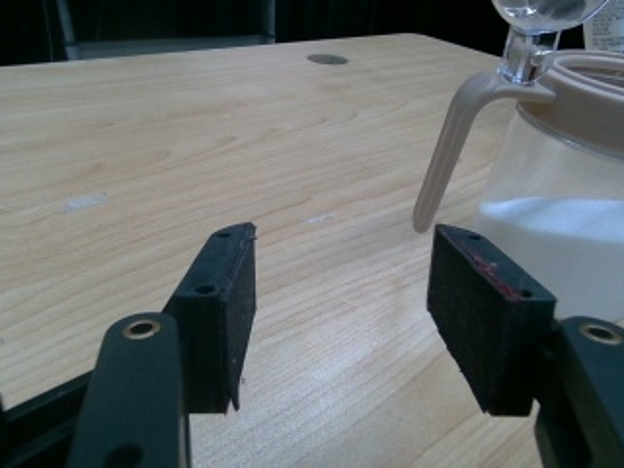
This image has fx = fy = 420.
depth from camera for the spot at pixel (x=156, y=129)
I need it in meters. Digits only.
0.302
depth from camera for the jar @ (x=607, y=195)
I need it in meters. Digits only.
0.150
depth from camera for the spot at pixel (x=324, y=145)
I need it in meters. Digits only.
0.307
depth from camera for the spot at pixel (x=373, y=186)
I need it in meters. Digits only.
0.264
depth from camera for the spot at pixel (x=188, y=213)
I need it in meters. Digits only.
0.222
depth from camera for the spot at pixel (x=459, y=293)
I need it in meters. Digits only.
0.087
